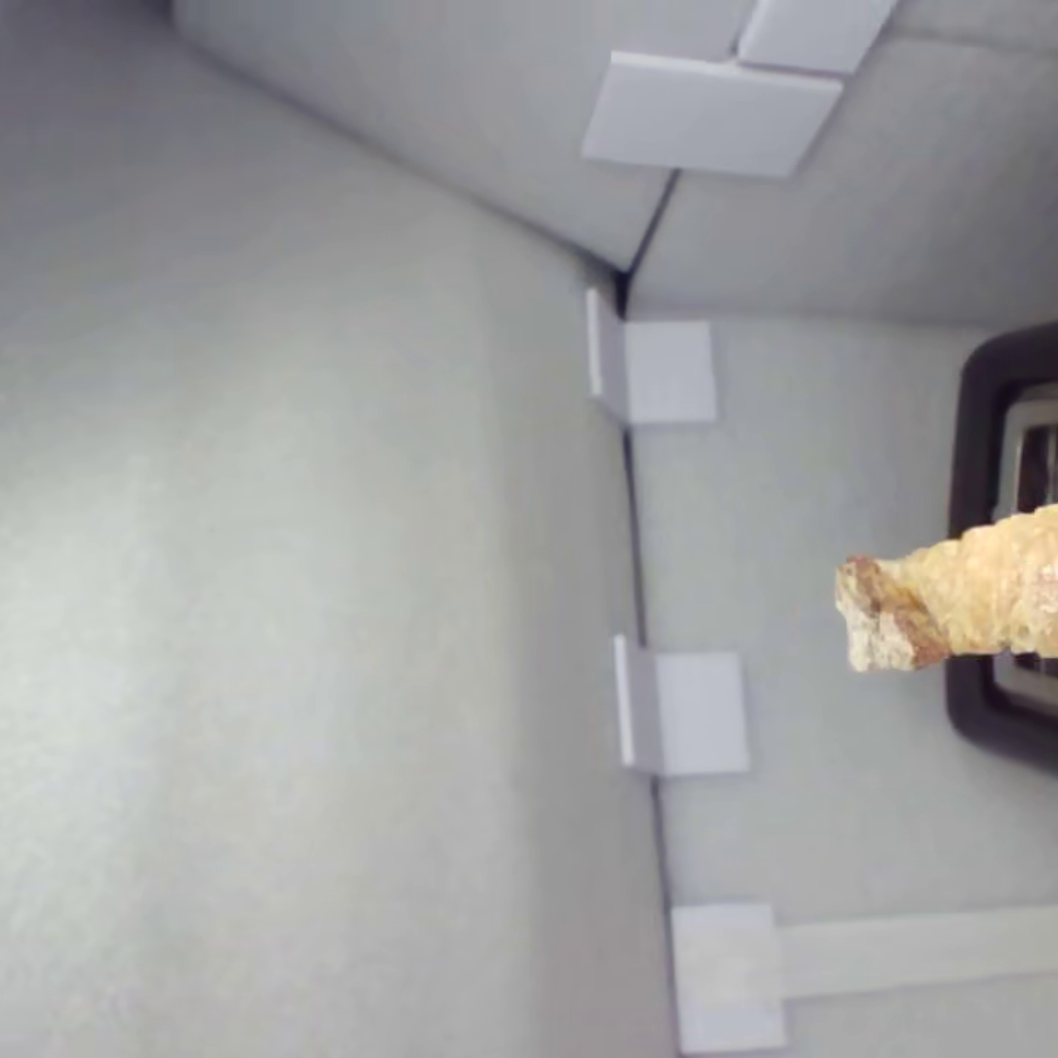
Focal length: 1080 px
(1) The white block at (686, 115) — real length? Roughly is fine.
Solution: 5 inches
